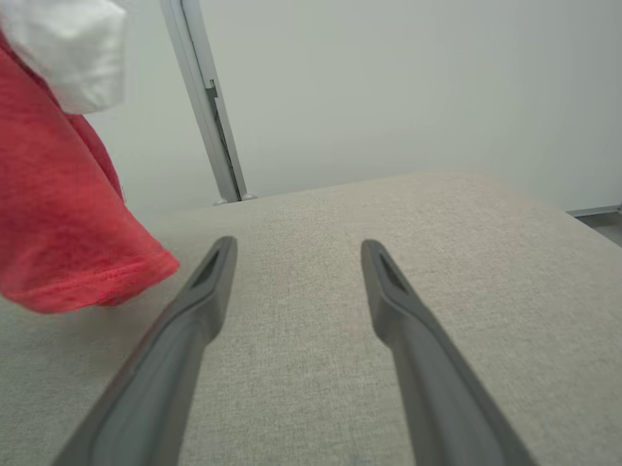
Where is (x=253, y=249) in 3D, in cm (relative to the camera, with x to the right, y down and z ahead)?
(-6.0, 1.7, 33.0)

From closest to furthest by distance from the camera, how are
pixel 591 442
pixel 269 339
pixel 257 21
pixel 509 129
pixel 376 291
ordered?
1. pixel 376 291
2. pixel 591 442
3. pixel 269 339
4. pixel 257 21
5. pixel 509 129

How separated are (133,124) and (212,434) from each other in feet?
2.171

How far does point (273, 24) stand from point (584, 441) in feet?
2.225

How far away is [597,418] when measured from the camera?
16.6 cm

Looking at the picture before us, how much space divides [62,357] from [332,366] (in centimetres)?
20.9

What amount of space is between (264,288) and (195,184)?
534mm

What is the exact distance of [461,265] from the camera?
277 millimetres

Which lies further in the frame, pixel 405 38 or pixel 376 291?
pixel 405 38

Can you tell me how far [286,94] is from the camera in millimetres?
641

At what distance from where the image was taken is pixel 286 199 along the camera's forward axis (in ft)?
1.444

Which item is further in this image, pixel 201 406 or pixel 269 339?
pixel 269 339

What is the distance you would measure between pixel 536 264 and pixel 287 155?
1.778 feet

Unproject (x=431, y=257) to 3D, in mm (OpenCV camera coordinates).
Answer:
(109, 22, 289)

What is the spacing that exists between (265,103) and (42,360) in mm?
563

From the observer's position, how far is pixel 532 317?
22.5cm

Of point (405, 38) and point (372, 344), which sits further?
point (405, 38)

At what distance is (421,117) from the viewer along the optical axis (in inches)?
26.74

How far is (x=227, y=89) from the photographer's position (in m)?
0.629

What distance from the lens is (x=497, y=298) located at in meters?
0.243

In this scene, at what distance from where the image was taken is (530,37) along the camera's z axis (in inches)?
23.69

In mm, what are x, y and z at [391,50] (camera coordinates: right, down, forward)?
(155, -354, 607)

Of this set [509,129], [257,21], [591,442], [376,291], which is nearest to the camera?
[376,291]
